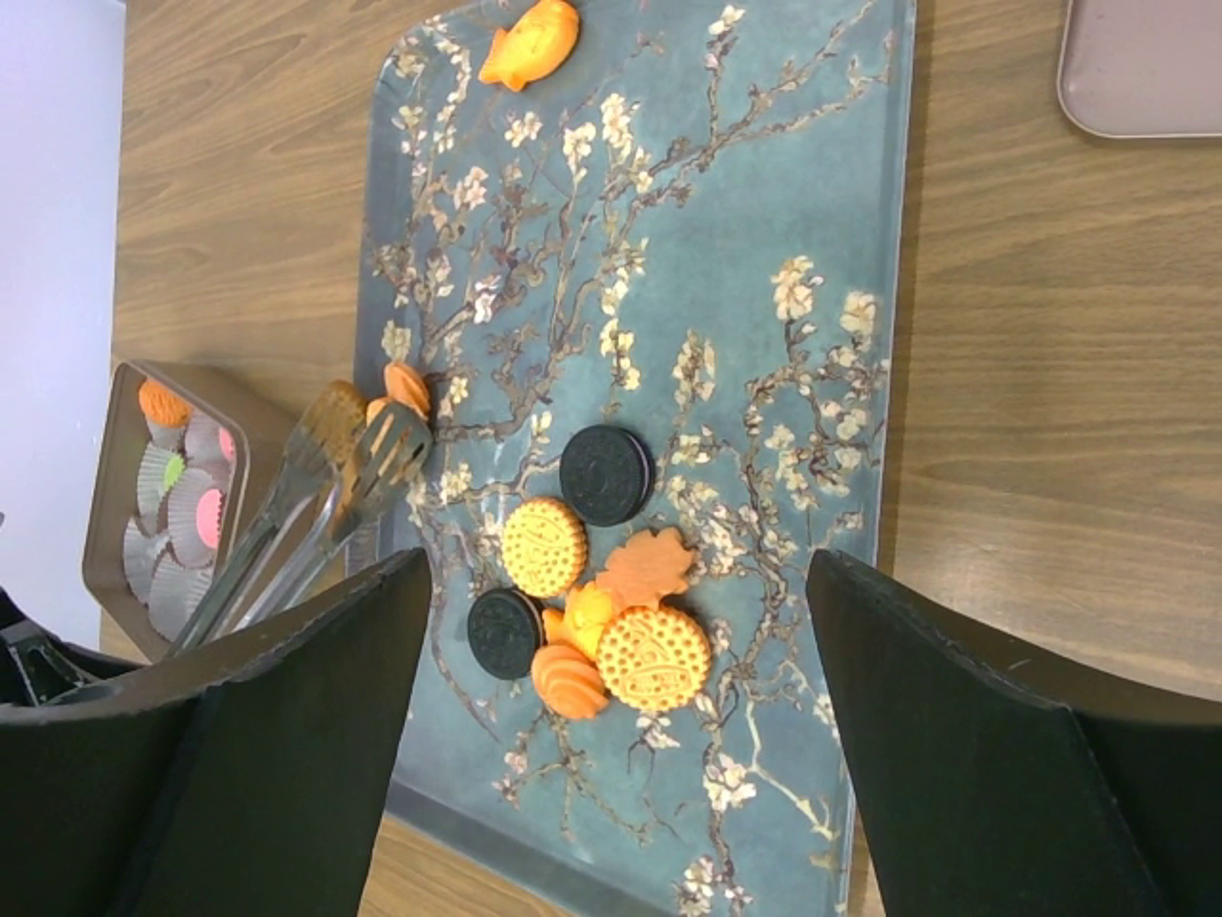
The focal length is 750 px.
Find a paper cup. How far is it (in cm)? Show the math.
Position in the image: (197, 482)
Endpoints: (190, 469), (190, 568)
Size in pixels = 568 − 469 = 99 px
Real size ≈ 7.2 cm
Distance = focal length × real size / size in pixels = 750 × 7.2 / 99 = 54.5 cm
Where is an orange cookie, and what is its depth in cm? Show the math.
Position in the image: (655, 658)
Endpoints: (598, 659), (709, 659)
Size in pixels = 709 − 598 = 111 px
Real size ≈ 4.7 cm
Distance = focal length × real size / size in pixels = 750 × 4.7 / 111 = 31.8 cm
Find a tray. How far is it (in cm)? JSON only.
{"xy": [646, 243], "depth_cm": 34.0}
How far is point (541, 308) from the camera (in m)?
0.373
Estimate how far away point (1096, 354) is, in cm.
24.6
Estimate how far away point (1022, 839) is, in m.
0.070
